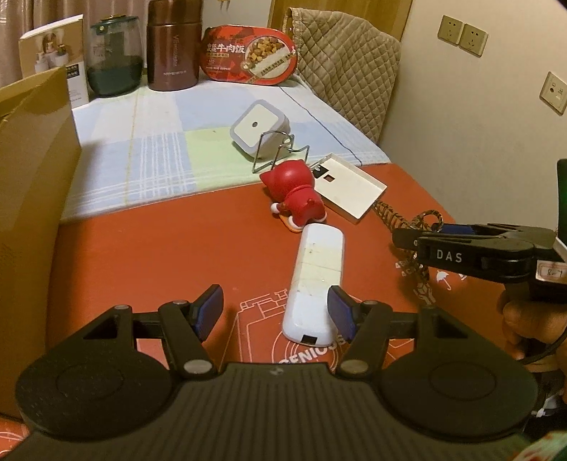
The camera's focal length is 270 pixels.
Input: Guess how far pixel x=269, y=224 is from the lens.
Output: 0.253 meters
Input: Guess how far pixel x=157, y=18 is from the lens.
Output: 0.330 meters
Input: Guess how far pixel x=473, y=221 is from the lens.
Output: 0.691 meters
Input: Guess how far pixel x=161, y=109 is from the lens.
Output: 0.381 meters
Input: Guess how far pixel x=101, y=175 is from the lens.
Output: 0.256 meters
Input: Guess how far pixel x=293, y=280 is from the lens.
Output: 0.203 meters
